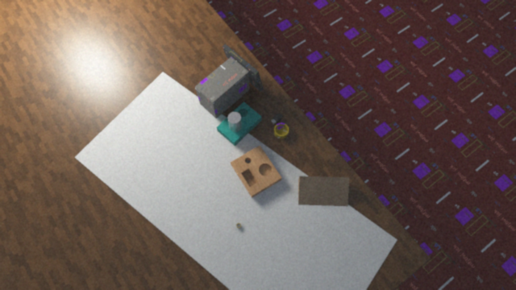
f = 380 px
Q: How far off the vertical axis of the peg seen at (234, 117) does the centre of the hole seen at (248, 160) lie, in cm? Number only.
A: 8.3
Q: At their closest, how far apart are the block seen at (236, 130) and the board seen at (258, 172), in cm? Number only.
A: 3.2
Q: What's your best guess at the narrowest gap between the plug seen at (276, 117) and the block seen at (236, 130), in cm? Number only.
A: 2.2
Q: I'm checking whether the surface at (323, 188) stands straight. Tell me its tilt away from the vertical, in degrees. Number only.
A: 60
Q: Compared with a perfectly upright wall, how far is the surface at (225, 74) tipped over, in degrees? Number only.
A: 90
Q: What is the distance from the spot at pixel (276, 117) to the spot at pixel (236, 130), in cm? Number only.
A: 10.1
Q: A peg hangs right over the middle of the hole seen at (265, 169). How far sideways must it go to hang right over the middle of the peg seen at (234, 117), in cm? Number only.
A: 11.8
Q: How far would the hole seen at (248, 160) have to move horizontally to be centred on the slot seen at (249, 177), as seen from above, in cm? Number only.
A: 3.9
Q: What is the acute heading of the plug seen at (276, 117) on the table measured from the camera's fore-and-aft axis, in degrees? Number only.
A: 48
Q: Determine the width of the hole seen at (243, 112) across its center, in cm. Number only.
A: 2.1
